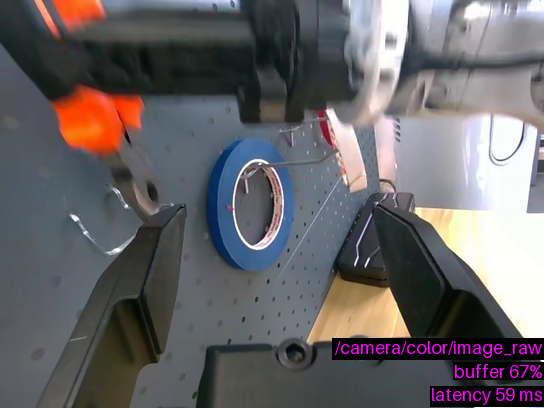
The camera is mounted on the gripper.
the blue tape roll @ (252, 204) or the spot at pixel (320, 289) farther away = spot at pixel (320, 289)
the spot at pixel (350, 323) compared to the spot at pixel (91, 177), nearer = spot at pixel (91, 177)
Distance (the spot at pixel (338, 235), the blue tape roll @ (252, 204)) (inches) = 9.2
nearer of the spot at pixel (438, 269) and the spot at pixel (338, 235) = spot at pixel (438, 269)
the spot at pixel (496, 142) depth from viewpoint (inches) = 33.5
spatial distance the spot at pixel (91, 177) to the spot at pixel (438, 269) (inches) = 6.7
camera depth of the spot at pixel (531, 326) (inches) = 14.8
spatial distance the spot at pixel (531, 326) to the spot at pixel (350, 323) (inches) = 7.9
